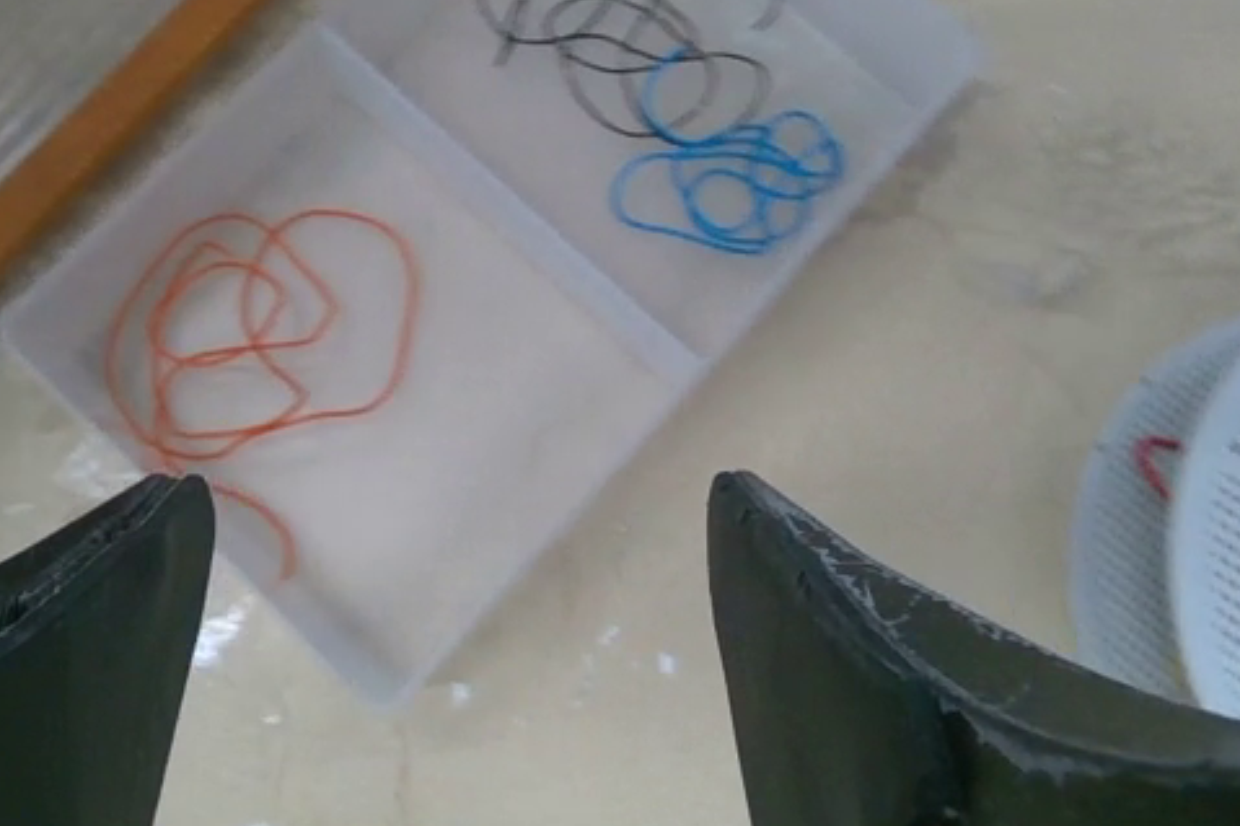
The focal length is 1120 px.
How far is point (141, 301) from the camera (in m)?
0.398
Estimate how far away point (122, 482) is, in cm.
39.2
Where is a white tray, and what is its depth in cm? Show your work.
Position in the image: (583, 312)
Endpoints: (319, 23), (690, 388)
Size in the image = sqrt((690 - 319)^2 + (388 - 23)^2) = 520 px
True size: about 17.4 cm
Depth = focal length * true size / size in the image = 1120 * 17.4 / 520 = 37.5 cm
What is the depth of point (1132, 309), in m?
0.407
